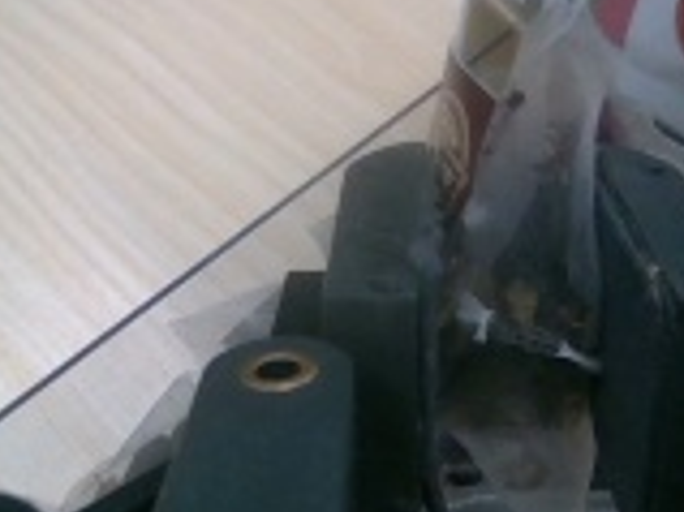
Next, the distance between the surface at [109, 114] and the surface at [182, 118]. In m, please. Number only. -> 0.023
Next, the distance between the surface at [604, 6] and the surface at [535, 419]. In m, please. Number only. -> 0.086
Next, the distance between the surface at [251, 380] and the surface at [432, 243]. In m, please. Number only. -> 0.022
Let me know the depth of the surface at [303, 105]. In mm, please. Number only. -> 312
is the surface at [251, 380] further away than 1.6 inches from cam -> yes
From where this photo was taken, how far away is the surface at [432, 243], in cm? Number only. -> 8.3
